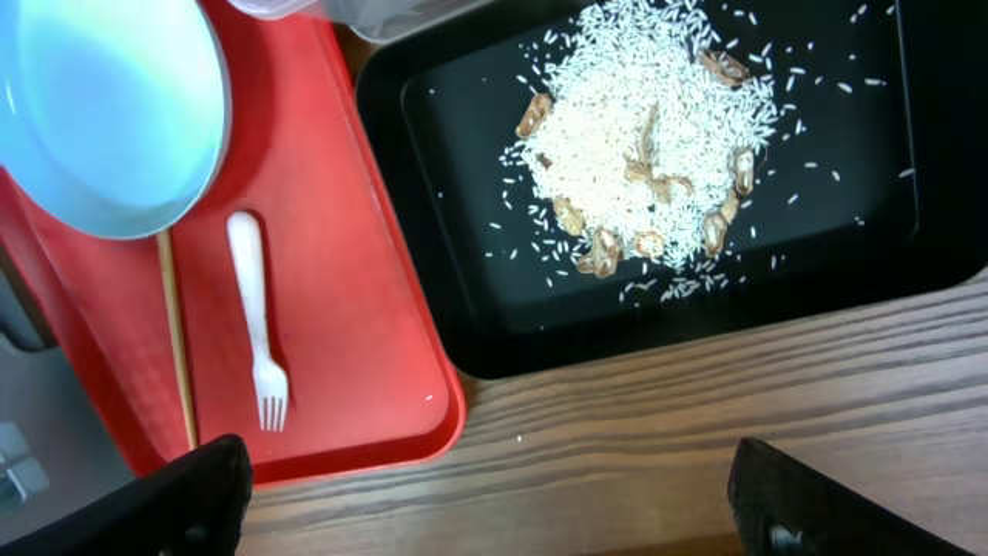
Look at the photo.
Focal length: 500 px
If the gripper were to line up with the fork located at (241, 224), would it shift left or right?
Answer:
Left
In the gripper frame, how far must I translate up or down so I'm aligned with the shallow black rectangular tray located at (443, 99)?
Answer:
4.5 cm up
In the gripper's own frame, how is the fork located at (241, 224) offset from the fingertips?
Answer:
16.2 cm left / 3.2 cm down / 23.5 cm forward
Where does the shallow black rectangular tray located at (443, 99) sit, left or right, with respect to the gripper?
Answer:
Left
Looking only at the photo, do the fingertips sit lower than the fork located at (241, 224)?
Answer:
Yes
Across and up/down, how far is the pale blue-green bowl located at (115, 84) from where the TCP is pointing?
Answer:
23.9 cm left / 5.2 cm up
